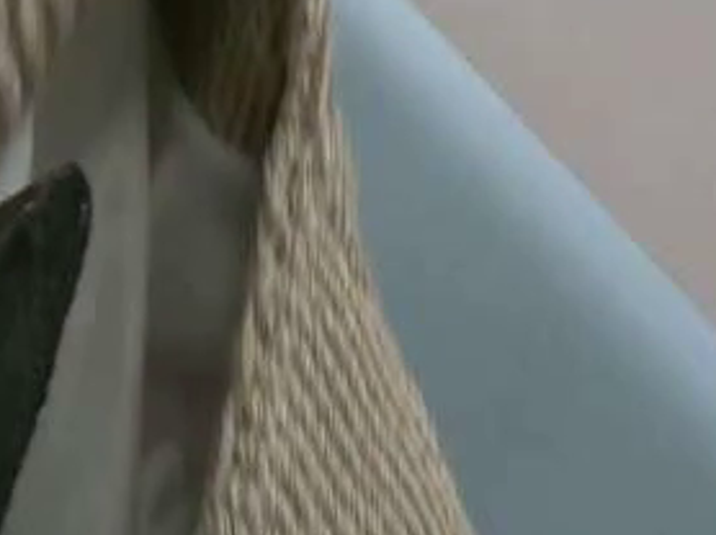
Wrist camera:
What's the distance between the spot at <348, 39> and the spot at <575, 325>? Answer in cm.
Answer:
19.5 centimetres.
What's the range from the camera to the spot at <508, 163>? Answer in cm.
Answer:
53.1 centimetres.
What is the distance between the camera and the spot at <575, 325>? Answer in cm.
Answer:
51.4 centimetres.
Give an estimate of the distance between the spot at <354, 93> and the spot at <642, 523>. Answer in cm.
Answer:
26.3 centimetres.
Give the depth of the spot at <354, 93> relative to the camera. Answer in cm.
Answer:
53.2 centimetres.
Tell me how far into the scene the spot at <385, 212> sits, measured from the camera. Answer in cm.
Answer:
52.6 centimetres.
